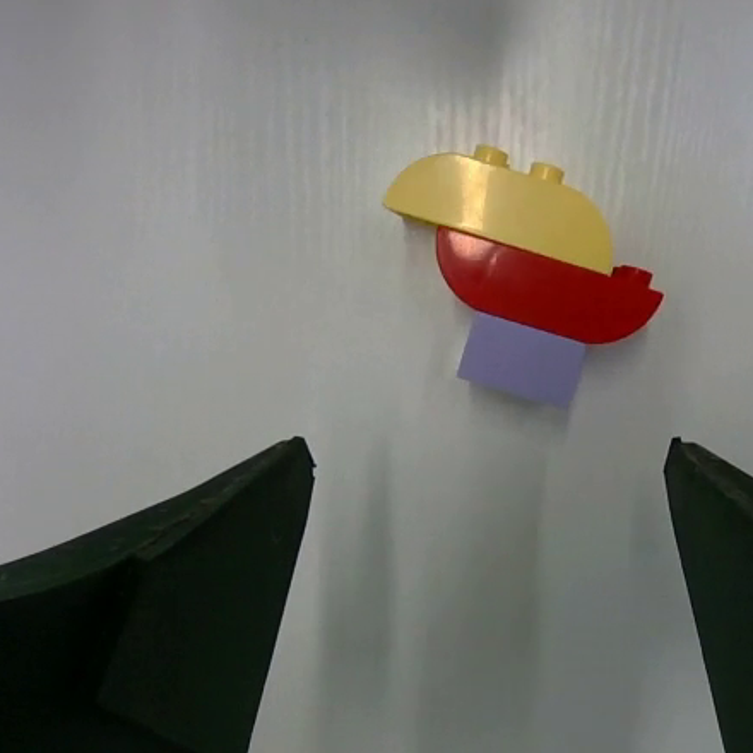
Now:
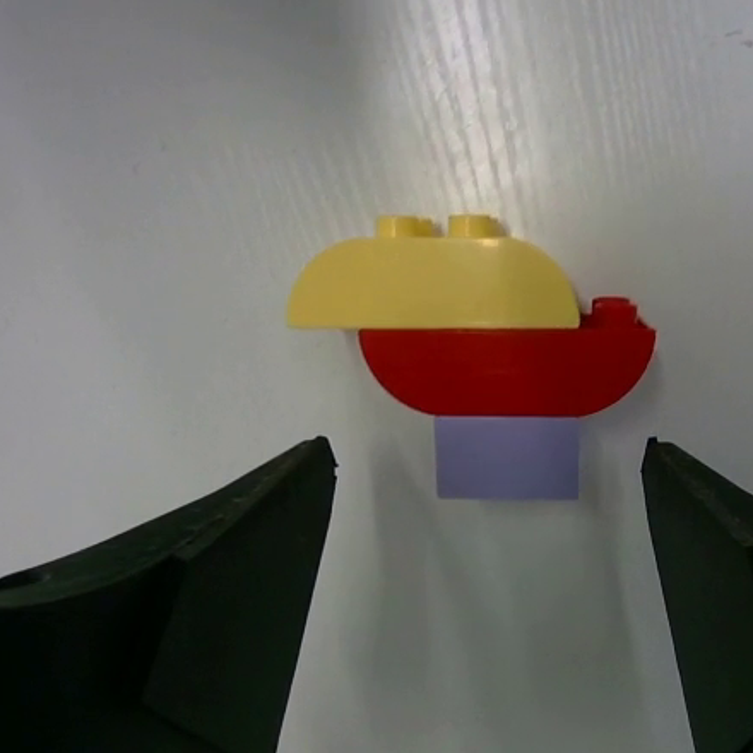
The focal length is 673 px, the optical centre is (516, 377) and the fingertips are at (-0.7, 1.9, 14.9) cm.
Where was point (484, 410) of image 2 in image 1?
[518, 317]
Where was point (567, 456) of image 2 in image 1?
[571, 371]
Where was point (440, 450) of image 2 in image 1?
[471, 339]
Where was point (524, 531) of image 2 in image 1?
[502, 440]
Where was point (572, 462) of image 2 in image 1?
[573, 378]
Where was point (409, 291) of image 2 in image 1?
[489, 207]
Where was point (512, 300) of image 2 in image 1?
[566, 239]
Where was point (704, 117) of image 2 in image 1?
[735, 157]
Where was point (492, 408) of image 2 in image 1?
[524, 317]
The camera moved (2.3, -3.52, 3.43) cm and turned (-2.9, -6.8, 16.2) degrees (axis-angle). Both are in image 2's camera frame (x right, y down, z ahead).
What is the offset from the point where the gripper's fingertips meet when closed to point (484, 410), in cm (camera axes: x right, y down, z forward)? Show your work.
Same point in image 1: (518, 317)
Lens distortion: small
With the camera's turn undone = (518, 317) rotated by (2.9, 6.8, -16.2) degrees = (576, 273)
Parallax in y = 273 − 410 = -137 px
Pixels from centre = 273 − 377 = -104 px
Depth = (focal length × move down − pixels from centre × move ahead) ÷ parallax = (673 × (-3.52) − (-104) × 3.43) ÷ (-137) = (-2368.96 − (-356.72)) ÷ (-137) = -2012.24 ÷ (-137) = 14.7 cm
Right of the camera = (x − centre x) × depth ÷ focal length = (484 − 516) × 14.7 ÷ 673 = -0.7 cm
Down from the camera = (y − centre y) × depth ÷ focal length = (410 − 377) × 14.7 ÷ 673 = 0.7 cm
Offset = (right, down, depth) − fingertips = (-0.7, 0.7, 14.7) − (-0.7, 1.9, 14.9) = (0.0, -1.2, -0.2) cm
If I closed now, would that point be between the fingertips? maybe
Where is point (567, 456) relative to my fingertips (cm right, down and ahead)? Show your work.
Same point in image 1: (571, 371)
Lens distortion: small
With the camera's turn undone = (571, 371) rotated by (2.9, 6.8, -16.2) degrees = (643, 310)
Parallax in y = 310 − 456 = -146 px
Pixels from centre = 310 − 377 = -67 px
Depth = (focal length × move down − pixels from centre × move ahead) ÷ parallax = (673 × (-3.52) − (-67) × 3.43) ÷ (-146) = (-2368.96 − (-229.81)) ÷ (-146) = -2139.15 ÷ (-146) = 14.7 cm
Right of the camera = (x − centre x) × depth ÷ focal length = (567 − 516) × 14.7 ÷ 673 = 1.1 cm
Down from the camera = (y − centre y) × depth ÷ focal length = (456 − 377) × 14.7 ÷ 673 = 1.7 cm
Offset = (right, down, depth) − fingertips = (1.1, 1.7, 14.7) − (-0.7, 1.9, 14.9) = (1.8, -0.2, -0.2) cm
If I closed now, would that point be between the fingertips? yes
